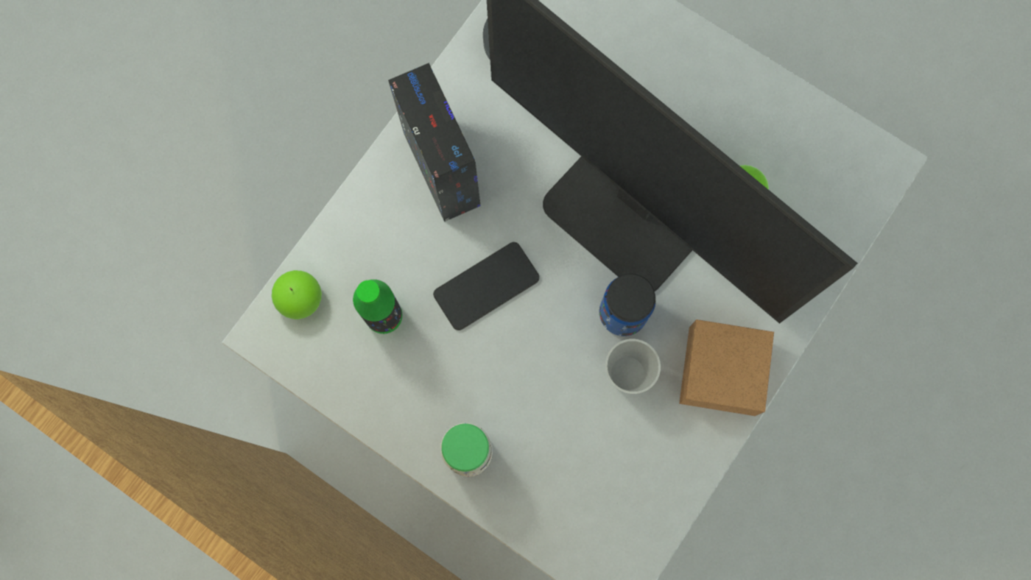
From where the picture was taken, the cup at (632, 366) is about 1.55 meters away.
From the camera's viewpoint, the farther of the phone at (486, 285) and the surface at (445, 42) is the surface at (445, 42).
The surface at (1025, 308) and the jar at (466, 449) differ in depth, and the closer of them is the jar at (466, 449).
Along the camera's viewing axis, the bottle at (378, 306) is 1.43 meters out.
In camera coordinates, the surface at (688, 237) has a depth of 1.47 meters.
The camera depth at the surface at (549, 285) is 1.58 meters.
A straight line from the jar at (466, 449) to the bottle at (378, 306) would be 0.22 meters long.
Looking through the camera, the surface at (420, 78) is about 1.43 meters away.
